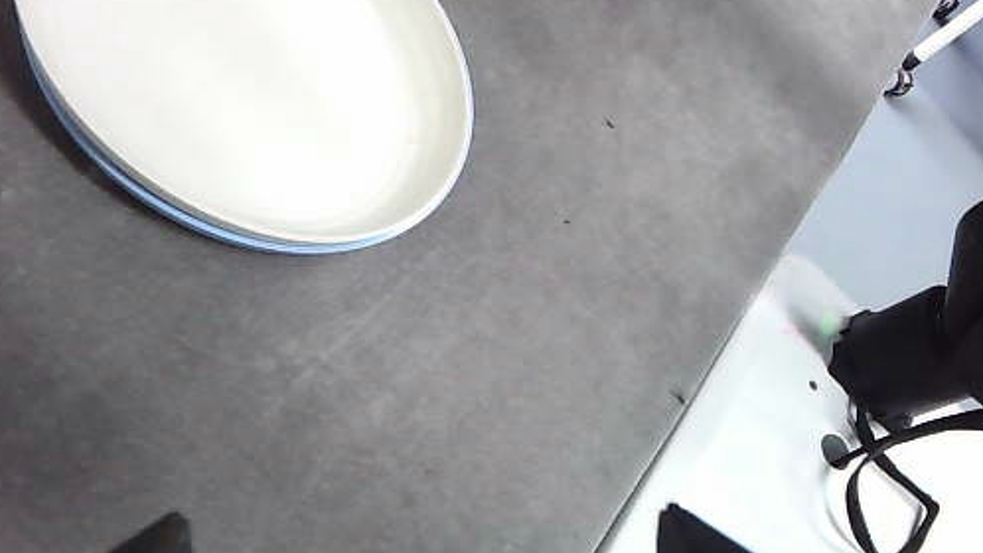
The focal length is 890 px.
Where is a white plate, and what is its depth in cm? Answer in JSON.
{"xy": [239, 38], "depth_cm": 40.8}
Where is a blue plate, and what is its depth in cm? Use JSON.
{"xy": [107, 170], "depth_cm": 34.5}
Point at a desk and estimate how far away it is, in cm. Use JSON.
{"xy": [376, 417], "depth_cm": 37.3}
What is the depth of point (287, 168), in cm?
39.4
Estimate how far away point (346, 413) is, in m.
0.367
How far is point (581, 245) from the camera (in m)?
0.464
